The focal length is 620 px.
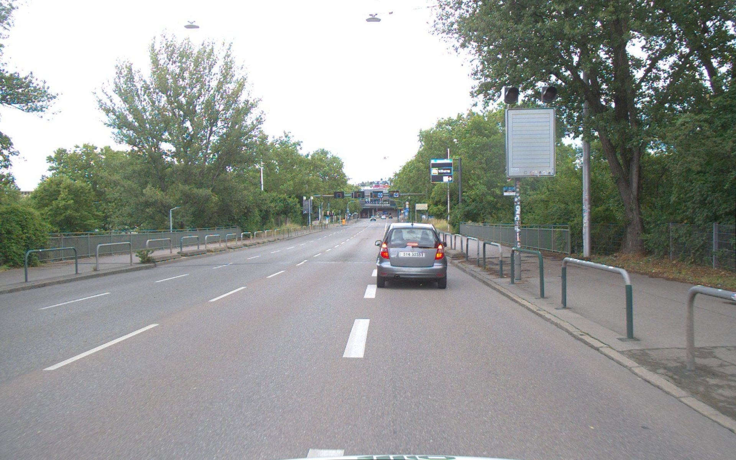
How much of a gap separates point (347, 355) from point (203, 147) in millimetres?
47273

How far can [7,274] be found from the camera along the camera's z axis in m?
20.5

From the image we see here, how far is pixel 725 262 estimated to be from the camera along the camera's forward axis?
632 inches

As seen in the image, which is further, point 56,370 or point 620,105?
point 620,105

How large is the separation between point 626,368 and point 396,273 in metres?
7.88

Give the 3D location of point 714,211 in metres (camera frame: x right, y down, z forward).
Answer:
(8.97, -0.37, 16.31)

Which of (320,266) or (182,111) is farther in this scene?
(182,111)

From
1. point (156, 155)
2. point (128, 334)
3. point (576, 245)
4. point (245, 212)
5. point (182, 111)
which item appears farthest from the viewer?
point (245, 212)

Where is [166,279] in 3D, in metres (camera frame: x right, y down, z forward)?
(-6.30, 1.52, 18.74)

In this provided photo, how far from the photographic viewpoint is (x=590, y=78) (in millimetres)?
18920

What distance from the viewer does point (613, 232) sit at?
2320cm

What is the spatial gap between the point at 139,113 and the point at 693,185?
4491cm

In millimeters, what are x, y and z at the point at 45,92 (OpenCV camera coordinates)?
(-15269, -5951, 28787)

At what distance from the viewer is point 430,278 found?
14.3 meters

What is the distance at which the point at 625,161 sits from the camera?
21551mm

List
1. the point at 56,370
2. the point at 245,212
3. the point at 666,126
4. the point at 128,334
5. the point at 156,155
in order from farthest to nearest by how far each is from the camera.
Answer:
the point at 245,212 > the point at 156,155 > the point at 666,126 > the point at 128,334 > the point at 56,370

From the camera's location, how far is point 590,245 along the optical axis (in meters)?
24.3

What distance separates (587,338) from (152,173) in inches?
2082

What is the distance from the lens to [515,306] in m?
11.8

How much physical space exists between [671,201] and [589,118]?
12.0 ft

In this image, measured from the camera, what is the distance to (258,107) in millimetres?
56887

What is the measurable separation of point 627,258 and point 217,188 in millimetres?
49130

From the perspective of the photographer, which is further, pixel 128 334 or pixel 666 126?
pixel 666 126
